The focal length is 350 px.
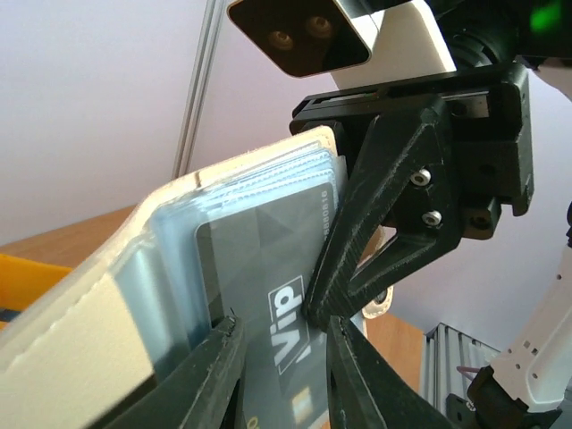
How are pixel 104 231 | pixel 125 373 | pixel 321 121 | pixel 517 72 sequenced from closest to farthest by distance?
pixel 125 373
pixel 517 72
pixel 321 121
pixel 104 231

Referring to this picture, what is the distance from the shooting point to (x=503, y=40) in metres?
0.178

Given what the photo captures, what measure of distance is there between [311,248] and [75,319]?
0.070 meters

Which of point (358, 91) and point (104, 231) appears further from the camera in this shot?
point (104, 231)

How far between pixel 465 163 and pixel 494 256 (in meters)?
0.665

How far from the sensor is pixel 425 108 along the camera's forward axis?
0.393 ft

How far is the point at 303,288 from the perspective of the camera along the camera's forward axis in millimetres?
113

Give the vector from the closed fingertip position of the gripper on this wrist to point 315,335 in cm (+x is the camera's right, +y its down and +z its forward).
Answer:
(1.0, 0.8, 2.2)

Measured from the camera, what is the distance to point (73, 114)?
1.939 ft

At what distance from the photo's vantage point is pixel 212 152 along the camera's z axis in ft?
2.885

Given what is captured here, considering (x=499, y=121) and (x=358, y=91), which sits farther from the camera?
(x=358, y=91)

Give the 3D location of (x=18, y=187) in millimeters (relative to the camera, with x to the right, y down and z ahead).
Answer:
(-428, -40, 560)

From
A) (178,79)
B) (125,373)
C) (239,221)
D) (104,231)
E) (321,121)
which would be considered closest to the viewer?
(125,373)

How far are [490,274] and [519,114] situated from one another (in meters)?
0.697

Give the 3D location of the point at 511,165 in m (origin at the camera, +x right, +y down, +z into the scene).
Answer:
(0.085, -0.017, 0.129)

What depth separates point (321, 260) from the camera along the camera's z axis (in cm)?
11.6

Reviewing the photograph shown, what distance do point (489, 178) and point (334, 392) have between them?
0.344 ft

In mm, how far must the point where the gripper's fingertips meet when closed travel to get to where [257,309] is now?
11

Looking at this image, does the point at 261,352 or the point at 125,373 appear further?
the point at 261,352

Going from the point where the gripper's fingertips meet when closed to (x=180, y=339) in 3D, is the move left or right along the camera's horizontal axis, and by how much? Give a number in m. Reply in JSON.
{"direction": "left", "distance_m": 0.024}

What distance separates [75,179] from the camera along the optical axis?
25.64 inches

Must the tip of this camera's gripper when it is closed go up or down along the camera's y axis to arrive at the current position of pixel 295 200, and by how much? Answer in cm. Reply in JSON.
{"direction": "up", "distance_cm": 3.7}

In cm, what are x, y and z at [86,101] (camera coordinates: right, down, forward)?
(-34.2, -19.2, 60.3)

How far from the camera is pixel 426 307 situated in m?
0.774

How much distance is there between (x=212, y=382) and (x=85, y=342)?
0.024m

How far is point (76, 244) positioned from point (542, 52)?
2.294 ft

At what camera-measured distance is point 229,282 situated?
0.091m
